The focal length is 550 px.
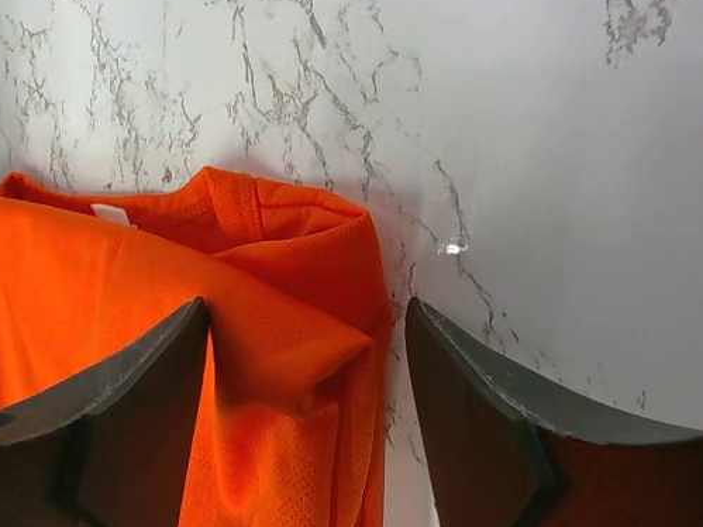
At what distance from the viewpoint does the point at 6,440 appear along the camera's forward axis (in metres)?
0.060

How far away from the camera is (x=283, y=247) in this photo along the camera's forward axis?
15.6cm

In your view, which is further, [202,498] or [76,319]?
[76,319]

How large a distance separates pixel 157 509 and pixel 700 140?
130mm

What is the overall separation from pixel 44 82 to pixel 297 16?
5.71 inches

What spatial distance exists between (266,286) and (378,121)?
0.056 m

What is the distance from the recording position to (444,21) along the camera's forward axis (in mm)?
140

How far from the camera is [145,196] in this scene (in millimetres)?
206

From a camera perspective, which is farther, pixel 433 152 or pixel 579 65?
pixel 433 152

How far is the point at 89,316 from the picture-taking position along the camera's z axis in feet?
0.665

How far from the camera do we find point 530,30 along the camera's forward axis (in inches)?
5.11

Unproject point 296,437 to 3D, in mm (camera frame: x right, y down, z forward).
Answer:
(-14, 44, 140)

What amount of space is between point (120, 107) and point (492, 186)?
152mm

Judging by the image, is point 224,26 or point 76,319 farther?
point 76,319

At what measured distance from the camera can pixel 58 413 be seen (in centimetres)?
7.6

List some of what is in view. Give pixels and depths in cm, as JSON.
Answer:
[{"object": "orange t-shirt", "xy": [148, 282], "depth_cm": 17.4}]

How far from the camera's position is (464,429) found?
10.0 cm

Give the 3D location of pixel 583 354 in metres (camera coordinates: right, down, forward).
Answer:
(0.055, 0.021, 0.135)
